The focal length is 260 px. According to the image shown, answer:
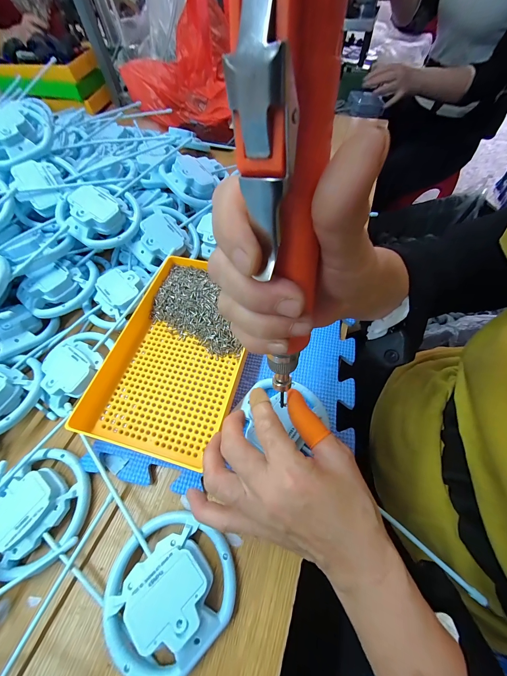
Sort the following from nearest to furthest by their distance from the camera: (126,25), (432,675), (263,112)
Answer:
(263,112) → (432,675) → (126,25)

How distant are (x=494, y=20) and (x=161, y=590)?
177.3 centimetres

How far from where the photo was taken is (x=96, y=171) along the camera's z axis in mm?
381

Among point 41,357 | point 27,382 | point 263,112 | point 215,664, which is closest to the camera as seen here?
point 263,112

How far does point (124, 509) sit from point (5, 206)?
39.5 cm

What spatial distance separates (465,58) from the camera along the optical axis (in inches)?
34.81

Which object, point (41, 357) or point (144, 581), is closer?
point (144, 581)

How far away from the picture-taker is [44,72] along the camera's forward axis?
653 mm

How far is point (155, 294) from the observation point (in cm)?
34.6

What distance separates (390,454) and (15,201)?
0.598 m

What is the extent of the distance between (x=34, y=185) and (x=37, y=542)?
42.0 centimetres

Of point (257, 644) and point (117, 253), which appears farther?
point (117, 253)

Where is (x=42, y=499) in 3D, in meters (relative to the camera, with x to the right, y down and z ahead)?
(-0.196, 0.150, 0.236)

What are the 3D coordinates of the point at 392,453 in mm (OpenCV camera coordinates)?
(174, 146, 326)

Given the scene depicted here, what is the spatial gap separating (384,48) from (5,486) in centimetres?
155.9

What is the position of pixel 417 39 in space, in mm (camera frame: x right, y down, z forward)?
(613, -1116, 969)

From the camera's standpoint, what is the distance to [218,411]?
0.277m

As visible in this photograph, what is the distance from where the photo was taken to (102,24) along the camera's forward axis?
3.101ft

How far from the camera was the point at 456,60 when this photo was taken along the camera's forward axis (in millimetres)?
888

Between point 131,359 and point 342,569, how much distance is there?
28.2 cm

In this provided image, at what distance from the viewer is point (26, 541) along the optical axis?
23.0cm

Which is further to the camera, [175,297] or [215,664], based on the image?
[175,297]

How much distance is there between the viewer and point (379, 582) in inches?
6.20
